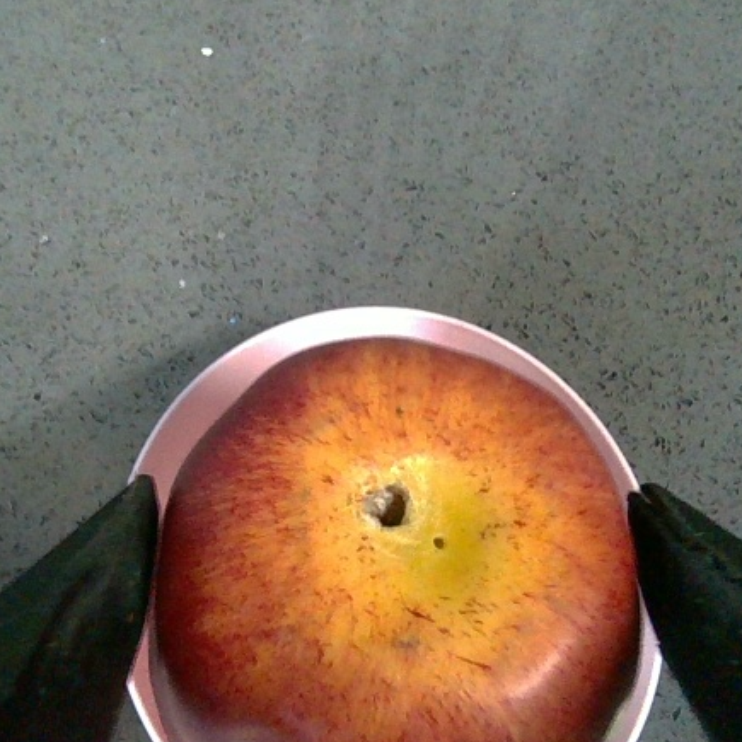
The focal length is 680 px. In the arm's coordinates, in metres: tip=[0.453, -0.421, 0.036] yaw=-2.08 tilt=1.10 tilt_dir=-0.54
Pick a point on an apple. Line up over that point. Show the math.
Apple: at (396, 573)
Spot straight below the gripper: (384, 505)
Offset right in the image ≈ -0.002 m
Offset up in the image ≈ -0.015 m
Image right, in the arm's axes = (cos(yaw), sin(yaw)) = (cos(-2.08), sin(-2.08)) = (-0.487, -0.873)
Image up, in the arm's axes = (-sin(yaw), cos(yaw)) = (0.873, -0.487)
Move = offset right × image right + offset up × image up = -0.002 × (-0.487, -0.873) + (-0.015) × (0.873, -0.487) = (-0.012, 0.009) m
New position = tip + move = (0.453, -0.421) + (-0.012, 0.009) = (0.441, -0.412) m
Length of the move = √((-0.012)² + 0.009²) = 0.015 m
Lined up to begin with (within 0.02 m)? 0.015 < 0.02, so yes
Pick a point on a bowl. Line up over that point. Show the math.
Bowl: at (220, 384)
Spot straight below the gripper: (384, 505)
Offset right in the image ≈ -0.030 m
Offset up in the image ≈ 0.046 m
Image right, in the arm's axes = (cos(yaw), sin(yaw)) = (cos(-2.08), sin(-2.08)) = (-0.487, -0.873)
Image up, in the arm's axes = (-sin(yaw), cos(yaw)) = (0.873, -0.487)
Move = offset right × image right + offset up × image up = -0.030 × (-0.487, -0.873) + 0.046 × (0.873, -0.487) = (0.055, 0.004) m
New position = tip + move = (0.453, -0.421) + (0.055, 0.004) = (0.508, -0.417) m
Length of the move = √(0.055² + 0.004²) = 0.055 m
Lined up to begin with (within 0.02 m)? 0.055 ≥ 0.02, so no
